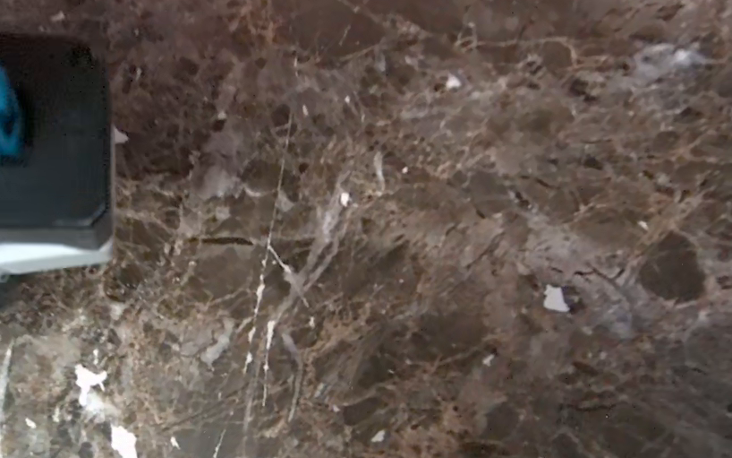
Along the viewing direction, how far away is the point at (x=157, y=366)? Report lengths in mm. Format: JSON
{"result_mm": 185}
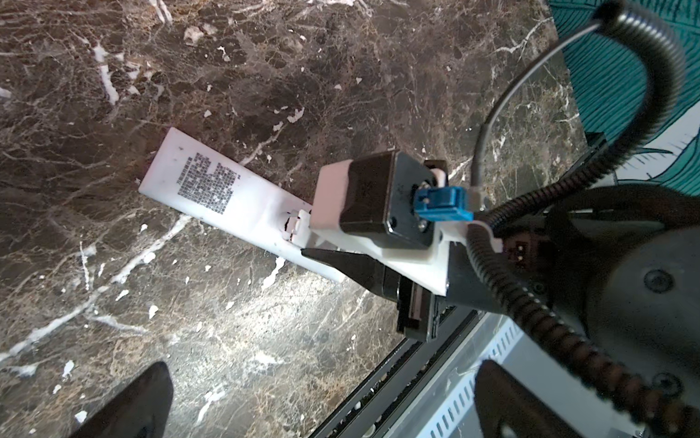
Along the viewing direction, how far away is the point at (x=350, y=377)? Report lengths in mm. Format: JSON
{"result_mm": 313}
